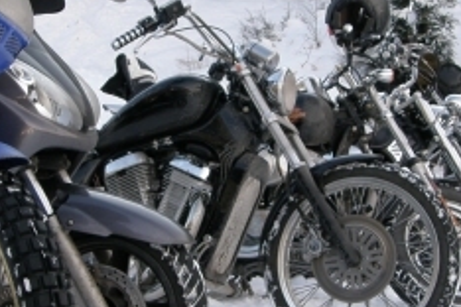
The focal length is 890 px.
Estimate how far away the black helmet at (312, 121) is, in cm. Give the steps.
Opposite edges: (315, 93), (315, 149)
Real span ≈ 30.8 cm
Span in pixels = 149 - 93 = 56 px
Depth = focal length * real span / span in pixels = 890 * 30.8 / 56 = 489.5 cm
